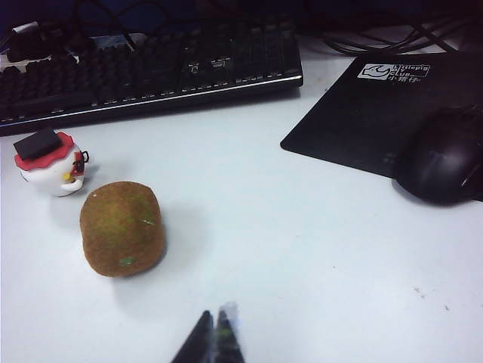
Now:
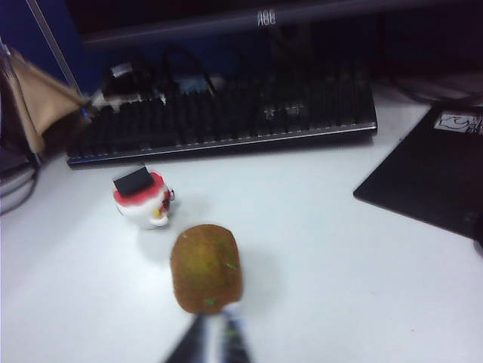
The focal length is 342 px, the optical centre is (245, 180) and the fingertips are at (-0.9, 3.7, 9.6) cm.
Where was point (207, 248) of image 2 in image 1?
[120, 204]
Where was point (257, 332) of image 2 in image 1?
[180, 287]
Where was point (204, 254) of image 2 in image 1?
[117, 211]
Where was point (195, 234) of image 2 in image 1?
[107, 191]
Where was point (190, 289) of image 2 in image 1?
[102, 249]
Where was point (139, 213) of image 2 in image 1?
[47, 178]
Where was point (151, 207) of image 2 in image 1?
[59, 170]
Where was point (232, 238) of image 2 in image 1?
[151, 195]
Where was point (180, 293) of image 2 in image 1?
[91, 256]
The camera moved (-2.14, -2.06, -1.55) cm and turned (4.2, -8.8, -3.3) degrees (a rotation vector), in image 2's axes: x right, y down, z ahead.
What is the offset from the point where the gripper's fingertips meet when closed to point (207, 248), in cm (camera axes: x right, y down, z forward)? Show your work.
In image 1: (120, 204)
Lens distortion: small
Without the rotation = (120, 204) rotated by (-4.2, 8.8, 3.3) degrees = (174, 222)
Parallax in x = 174 − 207 = -33 px
Pixels from centre = 174 − 245 = -71 px
Depth = (focal length × move right − pixels from centre × move ahead) ÷ parallax = (342 × (-2.14) − (-71) × (-1.55)) ÷ (-33) = (-731.88 − 110.05) ÷ (-33) = -841.93 ÷ (-33) = 25.5 cm
Right of the camera = (x − centre x) × depth ÷ focal length = (207 − 245) × 25.5 ÷ 342 = -2.8 cm
Down from the camera = (y − centre y) × depth ÷ focal length = (248 − 180) × 25.5 ÷ 342 = 5.1 cm
From the fingertips = (right, down, depth) − fingertips = (-2.8, 5.1, 25.5) − (-0.9, 3.7, 9.6) = (-1.9, 1.4, 15.9) cm
Would the fingertips close on that exact spot? no
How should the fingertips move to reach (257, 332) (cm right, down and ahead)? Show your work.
In image 1: (180, 287)
Lens distortion: small
Without the rotation = (180, 287) rotated by (-4.2, 8.8, 3.3) degrees = (226, 310)
Parallax in x = 226 − 257 = -31 px
Pixels from centre = 226 − 245 = -19 px
Depth = (focal length × move right − pixels from centre × move ahead) ÷ parallax = (342 × (-2.14) − (-19) × (-1.55)) ÷ (-31) = (-731.88 − 29.45) ÷ (-31) = -761.33 ÷ (-31) = 24.6 cm
Right of the camera = (x − centre x) × depth ÷ focal length = (257 − 245) × 24.6 ÷ 342 = 0.9 cm
Down from the camera = (y − centre y) × depth ÷ focal length = (332 − 180) × 24.6 ÷ 342 = 10.9 cm
From the fingertips = (right, down, depth) − fingertips = (0.9, 10.9, 24.6) − (-0.9, 3.7, 9.6) = (1.8, 7.2, 15.0) cm
Would the fingertips close on that exact spot? no
